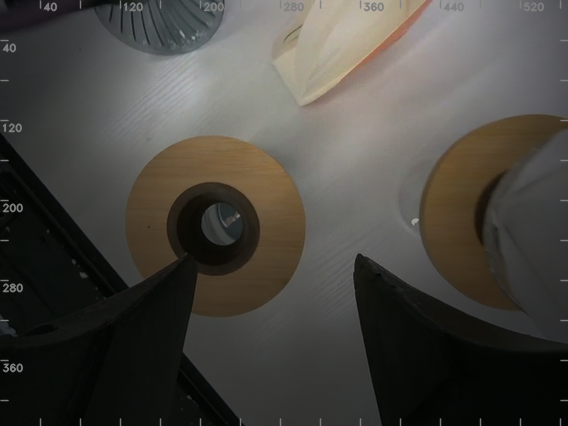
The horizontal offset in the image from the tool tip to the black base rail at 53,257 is 256 millimeters left.
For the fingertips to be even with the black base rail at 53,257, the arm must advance 134 millimeters.
